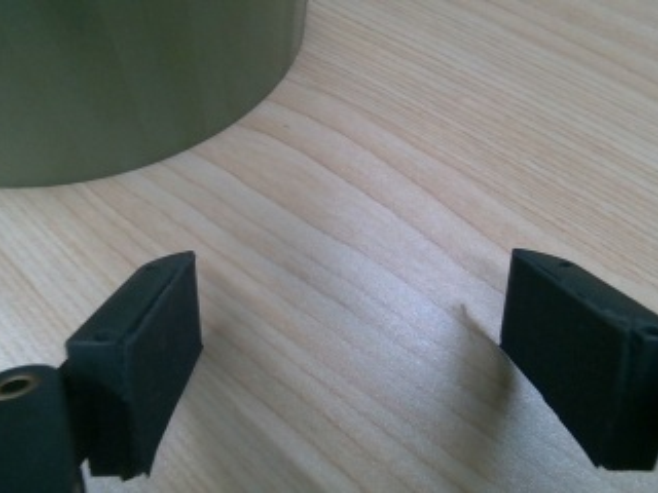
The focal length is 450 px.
Operator: What's the z-distance of the spot at pixel (406,317) from the camera?
Robot: 110 millimeters.
Operator: Check if the spot at pixel (401,381) is closer to camera than the spot at pixel (124,302). Return a boolean.
Robot: False
Operator: Let me know the depth of the spot at pixel (626,202).
Robot: 132 millimeters.
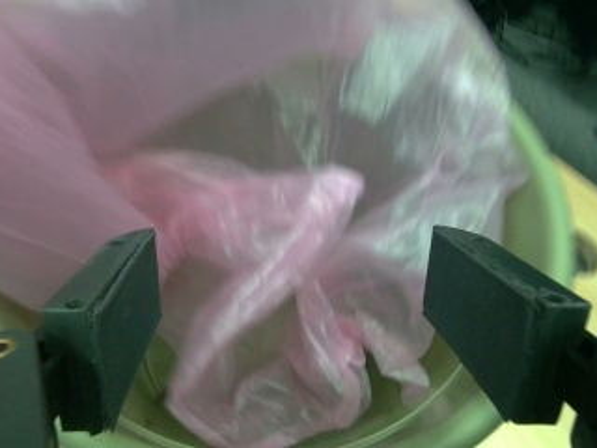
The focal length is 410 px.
Operator: What's the z-distance of the spot at pixel (101,368) from the camera?
Robot: 64 millimeters.
Operator: Check if the spot at pixel (543,112) is closer to camera than the spot at pixel (583,372). Return a boolean.
Robot: False
Operator: Let me know the depth of the spot at pixel (556,58).
Robot: 1668 millimeters.
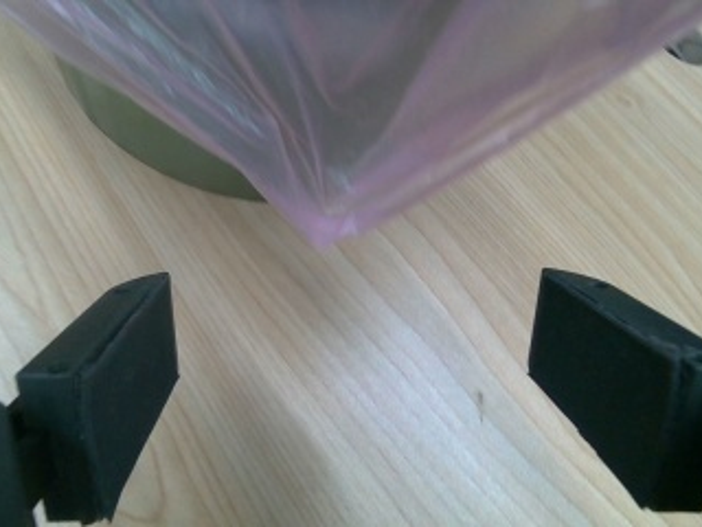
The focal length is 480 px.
Operator: What's the z-distance of the spot at pixel (617,455) from the camera?
Robot: 77 millimeters.
Operator: Check if the spot at pixel (20,352) is closer to camera than the spot at pixel (626,108). Return a boolean.
Robot: True
Operator: Let me know the depth of the spot at pixel (119,260).
Robot: 149 millimeters.
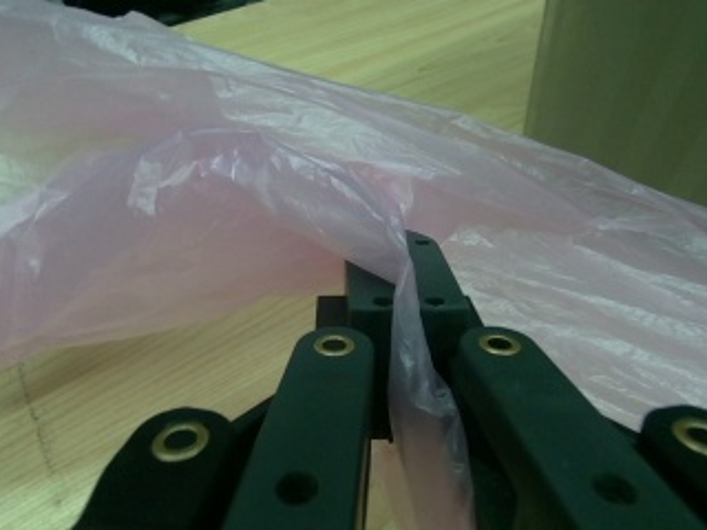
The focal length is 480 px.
Operator: What's the z-distance of the spot at pixel (657,330) from the camera?
Robot: 184 millimeters.
Operator: Check if the spot at pixel (615,334) is closer to camera than the spot at pixel (456,73). Return a boolean.
Robot: True
Operator: Let me know the depth of the spot at pixel (36,489).
Robot: 155 millimeters.
